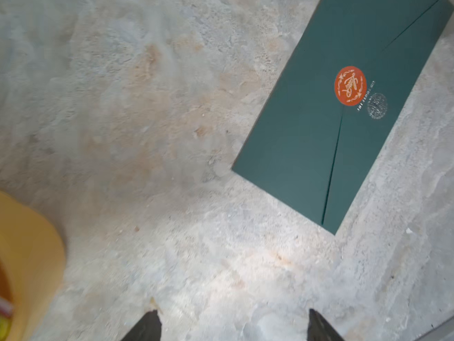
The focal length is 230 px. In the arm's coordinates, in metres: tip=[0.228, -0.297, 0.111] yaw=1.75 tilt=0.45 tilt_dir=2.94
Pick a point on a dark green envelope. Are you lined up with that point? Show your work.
Dark green envelope: at (342, 132)
Going straight down, the gripper lands at: (214, 245)
Offset right in the image ≈ 0.112 m
Offset up in the image ≈ 0.087 m
Image right, in the arm's axes = (cos(yaw), sin(yaw)) = (cos(1.75), sin(1.75)) = (-0.178, 0.984)
Image up, in the arm's axes = (-sin(yaw), cos(yaw)) = (-0.984, -0.178)
Move = offset right · image right + offset up · image up = 0.112 · (-0.178, 0.984) + 0.087 · (-0.984, -0.178) = (-0.106, 0.095) m
Goal = tip + move = (0.228, -0.297) + (-0.106, 0.095) = (0.122, -0.202) m
Length of the move = √((-0.106)² + 0.095²) = 0.142 m
Lined up (within 0.02 m)? 0.142 ≥ 0.02, so no
